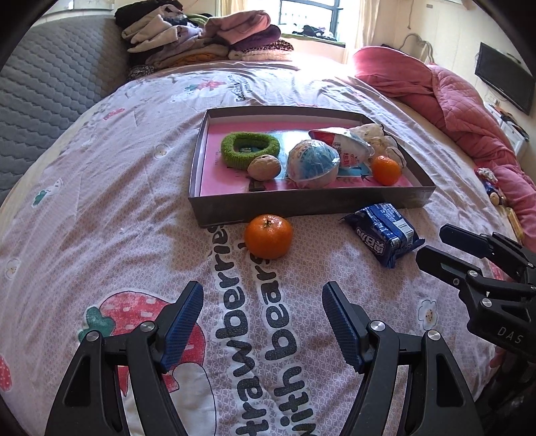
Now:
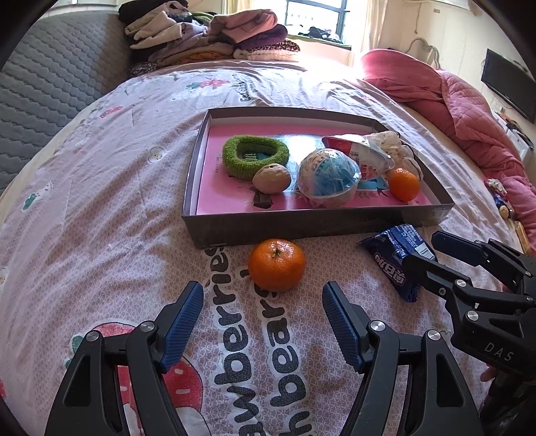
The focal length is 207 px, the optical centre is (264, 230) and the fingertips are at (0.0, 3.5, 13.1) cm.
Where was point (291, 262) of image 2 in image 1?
[280, 233]
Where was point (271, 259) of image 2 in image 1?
[263, 230]
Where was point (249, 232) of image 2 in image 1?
[245, 211]
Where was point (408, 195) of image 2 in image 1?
[389, 180]
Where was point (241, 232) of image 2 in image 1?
[238, 211]
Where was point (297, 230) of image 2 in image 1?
[287, 209]
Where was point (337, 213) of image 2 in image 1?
[322, 195]
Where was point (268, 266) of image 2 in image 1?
[261, 237]
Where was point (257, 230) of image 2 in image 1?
[251, 209]
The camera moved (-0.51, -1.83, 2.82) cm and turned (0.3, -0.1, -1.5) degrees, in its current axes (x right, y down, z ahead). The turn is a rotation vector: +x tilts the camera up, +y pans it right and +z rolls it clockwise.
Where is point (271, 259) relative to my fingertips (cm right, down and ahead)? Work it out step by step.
In image 1: (263, 230)
Lens distortion: small
Without the rotation = (263, 230) rotated by (-0.3, 0.1, 1.5) degrees = (263, 231)
Parallax in y = 231 - 259 = -28 px
Pixels from centre = 231 - 230 = 1 px
Depth = (focal length * move down - pixels from centre * move ahead) / parallax = (207 * (-1.83) - 1 * 2.82) / (-28) = (-378.81 - 2.82) / (-28) = -381.63 / (-28) = 13.6 cm
Right of the camera = (x - centre x) * depth / focal length = (271 - 264) * 13.6 / 207 = 0.5 cm
Down from the camera = (y - centre y) * depth / focal length = (259 - 230) * 13.6 / 207 = 1.9 cm
From the fingertips = (right, down, depth) - fingertips = (0.5, 1.9, 13.6) - (0.0, 3.5, 13.1) = (0.5, -1.6, 0.5) cm
Between the fingers? maybe
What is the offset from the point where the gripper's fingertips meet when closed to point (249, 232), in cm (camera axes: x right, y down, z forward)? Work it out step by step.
In image 1: (245, 211)
Lens distortion: small
Without the rotation = (245, 211) rotated by (-0.3, 0.1, 1.5) degrees = (246, 212)
Parallax in y = 212 - 232 = -20 px
Pixels from centre = 212 - 230 = -18 px
Depth = (focal length * move down - pixels from centre * move ahead) / parallax = (207 * (-1.83) - (-18) * 2.82) / (-20) = (-378.81 - (-50.76)) / (-20) = -328.05 / (-20) = 16.4 cm
Right of the camera = (x - centre x) * depth / focal length = (249 - 264) * 16.4 / 207 = -1.2 cm
Down from the camera = (y - centre y) * depth / focal length = (232 - 230) * 16.4 / 207 = 0.2 cm
From the fingertips = (right, down, depth) - fingertips = (-1.2, 0.2, 16.4) - (0.0, 3.5, 13.1) = (-1.2, -3.3, 3.3) cm
Between the fingers? no
